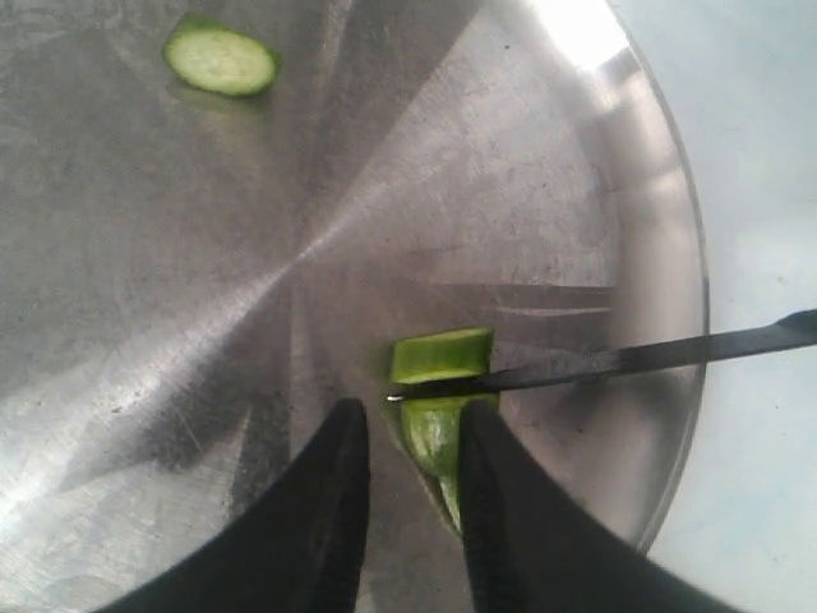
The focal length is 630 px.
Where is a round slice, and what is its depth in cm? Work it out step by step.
Location: (218, 58)
Edges: (206, 91), (233, 31)
Span in pixels = sqrt((233 - 206)^2 + (91 - 31)^2) = 66 px
Physical span: about 1.7 cm
Distance = focal length * physical span / span in pixels = 630 * 1.7 / 66 = 16.2 cm
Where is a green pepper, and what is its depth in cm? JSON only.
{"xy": [441, 408], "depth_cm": 15.6}
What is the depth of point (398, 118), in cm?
18.8
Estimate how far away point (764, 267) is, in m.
0.221
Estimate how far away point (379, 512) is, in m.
0.167
